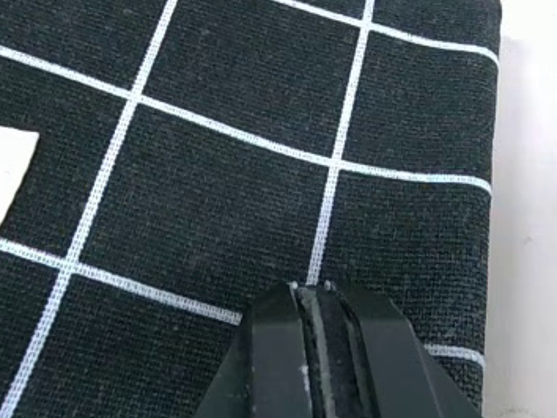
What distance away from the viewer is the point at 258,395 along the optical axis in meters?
0.06

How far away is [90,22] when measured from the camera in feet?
0.39

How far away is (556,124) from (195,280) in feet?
0.32

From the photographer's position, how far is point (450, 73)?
12.9 centimetres

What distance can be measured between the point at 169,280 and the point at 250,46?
5.3 centimetres

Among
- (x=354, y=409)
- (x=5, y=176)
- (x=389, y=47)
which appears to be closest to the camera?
(x=354, y=409)

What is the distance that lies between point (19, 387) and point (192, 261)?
31 mm

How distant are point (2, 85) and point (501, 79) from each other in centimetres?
11.2

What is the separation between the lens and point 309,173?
110 millimetres

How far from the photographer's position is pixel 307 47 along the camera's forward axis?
0.413 feet

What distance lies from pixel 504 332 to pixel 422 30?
65 mm

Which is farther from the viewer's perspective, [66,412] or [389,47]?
[389,47]

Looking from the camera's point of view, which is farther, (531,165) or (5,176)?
(531,165)

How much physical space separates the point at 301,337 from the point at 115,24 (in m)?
0.08

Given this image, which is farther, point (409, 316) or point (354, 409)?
point (409, 316)

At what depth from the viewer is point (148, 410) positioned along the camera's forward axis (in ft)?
0.27

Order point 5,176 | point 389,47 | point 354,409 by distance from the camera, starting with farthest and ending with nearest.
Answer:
point 389,47
point 5,176
point 354,409

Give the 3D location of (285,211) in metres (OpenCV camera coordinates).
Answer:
(0.001, 0.001, 0.105)

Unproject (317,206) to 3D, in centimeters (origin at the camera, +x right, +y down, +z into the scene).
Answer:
(0.7, 0.0, 10.7)

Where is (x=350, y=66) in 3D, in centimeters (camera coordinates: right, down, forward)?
(1.4, -2.8, 12.5)

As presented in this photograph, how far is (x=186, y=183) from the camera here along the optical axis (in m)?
0.10

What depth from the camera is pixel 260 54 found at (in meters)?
0.12

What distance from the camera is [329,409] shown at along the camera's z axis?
6.4 centimetres
